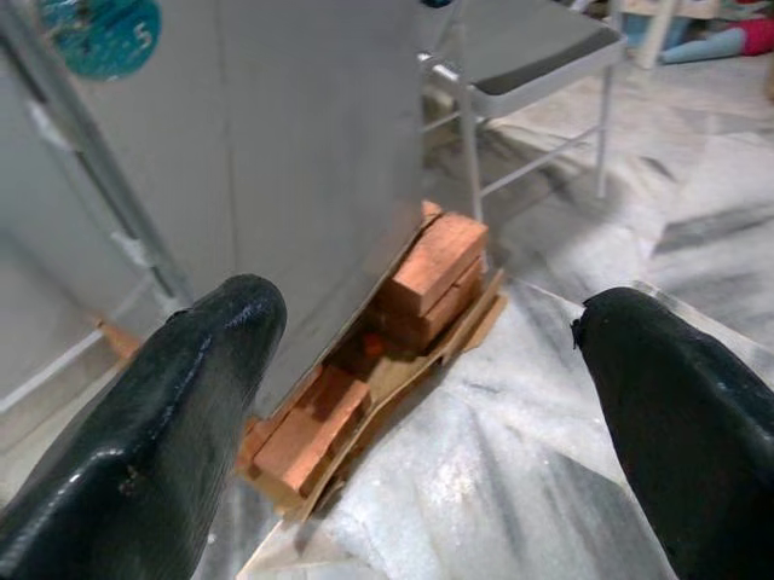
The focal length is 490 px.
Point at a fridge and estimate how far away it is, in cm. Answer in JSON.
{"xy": [302, 158], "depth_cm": 49.1}
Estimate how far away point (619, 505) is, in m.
0.747
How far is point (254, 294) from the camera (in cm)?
9.0
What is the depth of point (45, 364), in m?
0.836
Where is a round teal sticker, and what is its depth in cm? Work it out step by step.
Pixel: (102, 34)
Edge pixels: (50, 40), (159, 40)
Size in the image = 159 - 50 = 109 px
Actual size ≈ 6.3 cm
Distance = focal length * actual size / size in the image = 490 * 6.3 / 109 = 28.3 cm
